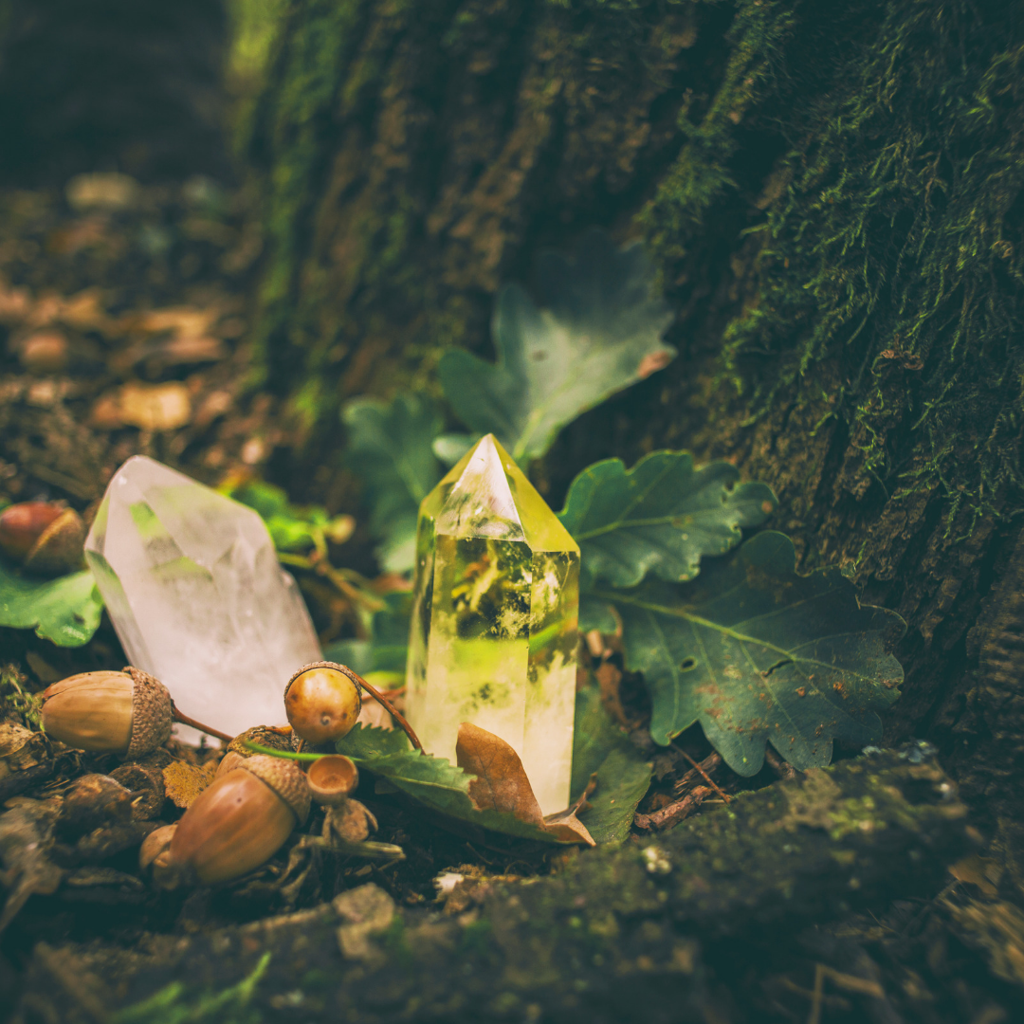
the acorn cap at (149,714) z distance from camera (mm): 134
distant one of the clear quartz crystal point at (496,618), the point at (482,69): point at (482,69)
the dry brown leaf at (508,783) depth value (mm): 130
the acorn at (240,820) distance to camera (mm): 119
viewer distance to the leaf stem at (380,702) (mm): 135
